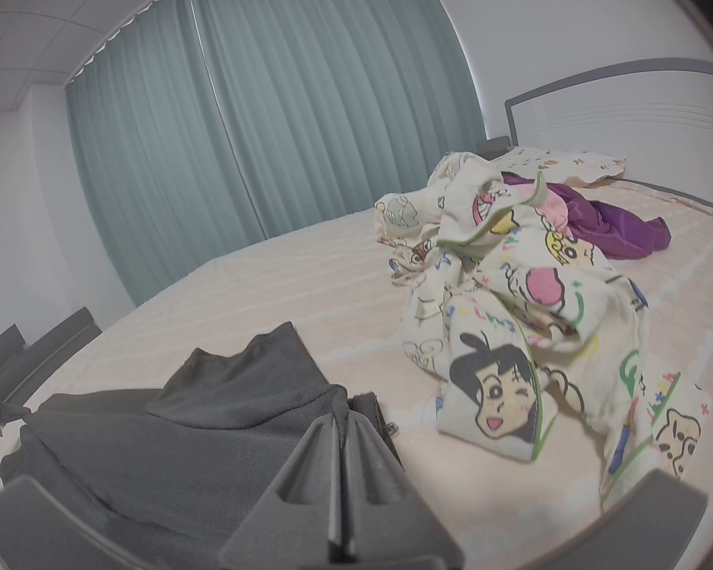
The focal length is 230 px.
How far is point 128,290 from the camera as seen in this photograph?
1.668 meters

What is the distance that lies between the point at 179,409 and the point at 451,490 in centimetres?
19.8

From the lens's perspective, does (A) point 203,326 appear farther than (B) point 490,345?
Yes

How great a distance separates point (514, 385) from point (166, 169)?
2.138m

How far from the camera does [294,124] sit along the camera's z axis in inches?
49.80

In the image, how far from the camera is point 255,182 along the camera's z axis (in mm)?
1392

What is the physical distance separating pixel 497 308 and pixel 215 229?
6.056 ft

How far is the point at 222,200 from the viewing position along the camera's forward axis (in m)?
1.428

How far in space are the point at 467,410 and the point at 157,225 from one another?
2.245 metres

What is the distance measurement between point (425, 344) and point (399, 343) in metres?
0.038

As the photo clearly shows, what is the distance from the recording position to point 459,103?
1260mm

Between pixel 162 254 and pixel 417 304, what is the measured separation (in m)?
2.234

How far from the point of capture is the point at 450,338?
108mm

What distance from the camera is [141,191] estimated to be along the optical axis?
1.315m

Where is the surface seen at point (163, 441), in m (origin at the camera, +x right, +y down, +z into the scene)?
(-0.135, 0.111, 0.105)

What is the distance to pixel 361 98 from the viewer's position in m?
1.227

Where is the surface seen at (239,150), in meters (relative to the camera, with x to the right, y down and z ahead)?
(-0.766, -0.924, 1.295)

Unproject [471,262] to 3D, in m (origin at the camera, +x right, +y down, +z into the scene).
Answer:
(0.102, -0.020, 0.193)

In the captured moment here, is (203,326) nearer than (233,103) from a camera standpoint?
Yes

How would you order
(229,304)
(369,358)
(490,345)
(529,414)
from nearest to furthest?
(529,414)
(490,345)
(369,358)
(229,304)

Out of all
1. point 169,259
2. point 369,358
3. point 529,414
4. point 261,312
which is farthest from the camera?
point 169,259

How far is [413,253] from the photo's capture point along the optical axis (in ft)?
0.850

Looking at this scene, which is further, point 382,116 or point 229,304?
point 382,116
